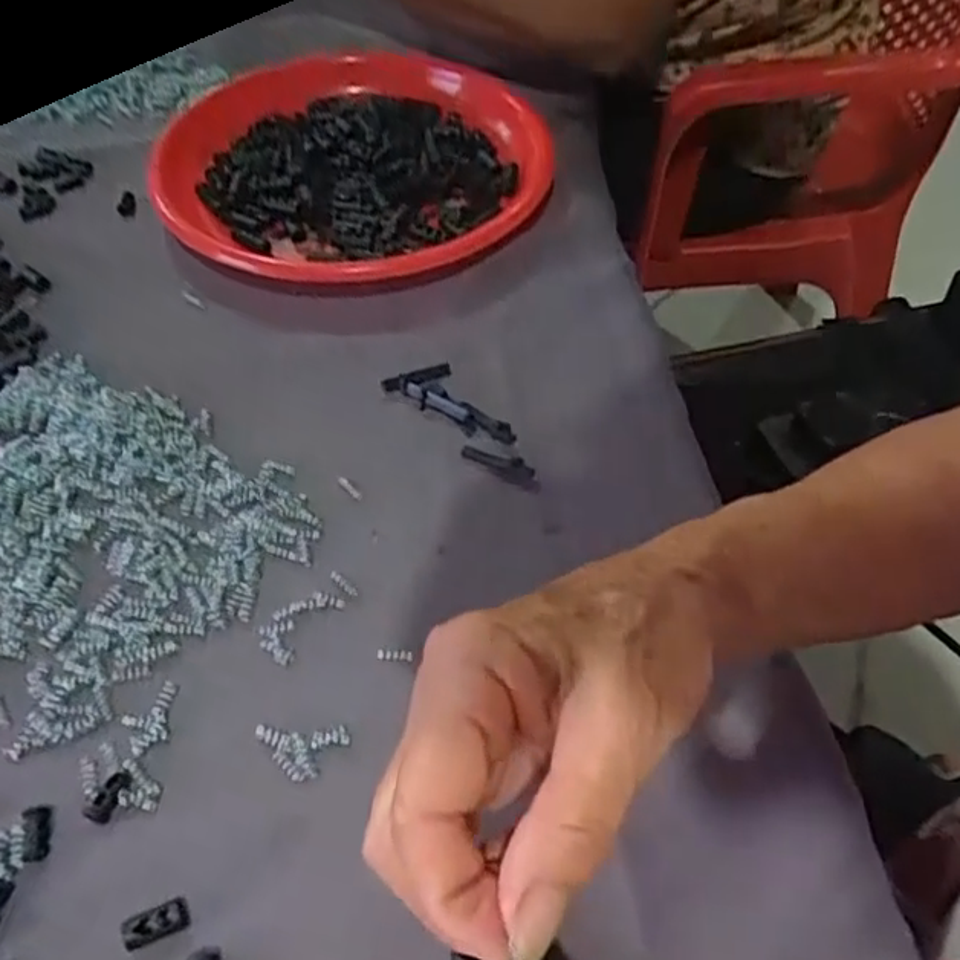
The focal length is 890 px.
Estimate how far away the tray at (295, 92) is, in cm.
52.1
